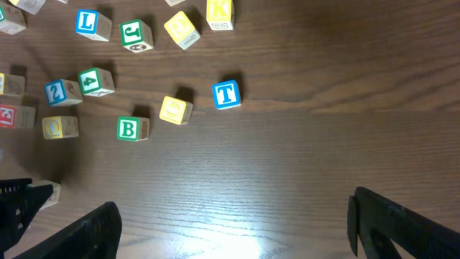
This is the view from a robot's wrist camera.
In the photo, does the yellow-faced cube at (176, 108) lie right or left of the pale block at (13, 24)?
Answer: Right
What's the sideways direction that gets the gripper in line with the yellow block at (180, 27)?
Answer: Left
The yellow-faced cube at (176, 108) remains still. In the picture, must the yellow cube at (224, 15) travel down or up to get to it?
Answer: Down
